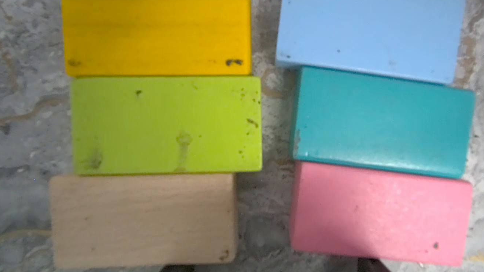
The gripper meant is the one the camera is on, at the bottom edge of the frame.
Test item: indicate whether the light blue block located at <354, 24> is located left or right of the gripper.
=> right
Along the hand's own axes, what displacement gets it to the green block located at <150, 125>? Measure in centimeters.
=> left: 4.1cm, then up: 5.3cm, then forward: 1.0cm
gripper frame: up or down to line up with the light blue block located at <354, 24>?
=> up
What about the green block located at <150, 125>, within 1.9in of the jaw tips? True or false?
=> false
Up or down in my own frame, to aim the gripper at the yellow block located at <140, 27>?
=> up
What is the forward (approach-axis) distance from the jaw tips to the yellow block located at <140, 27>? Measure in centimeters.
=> approximately 2.2cm
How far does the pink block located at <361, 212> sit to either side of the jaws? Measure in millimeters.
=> right: 29mm
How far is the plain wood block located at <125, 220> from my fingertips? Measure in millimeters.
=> approximately 56mm
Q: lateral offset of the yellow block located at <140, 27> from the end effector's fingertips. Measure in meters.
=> left: 0.043m
